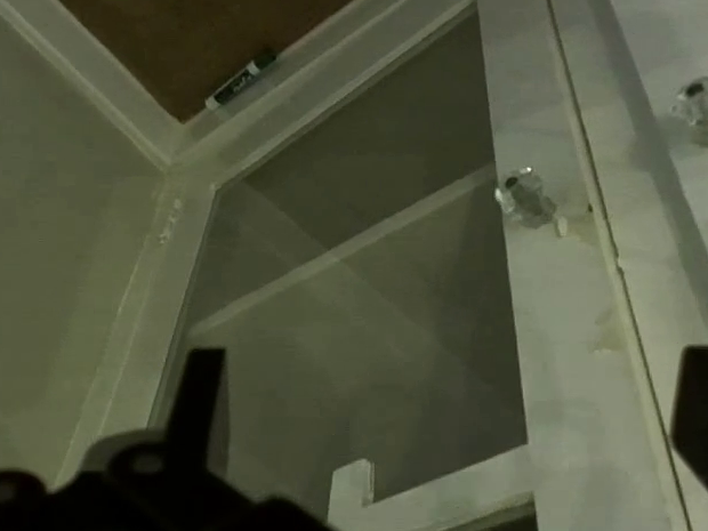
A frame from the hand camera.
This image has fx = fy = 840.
far object the point at (212, 14) vs the point at (342, 177) = point at (212, 14)
distance between the point at (178, 65) and the point at (158, 103) (centimeters) = 7
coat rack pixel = Can't see any coat rack
pixel of the marker = (239, 80)
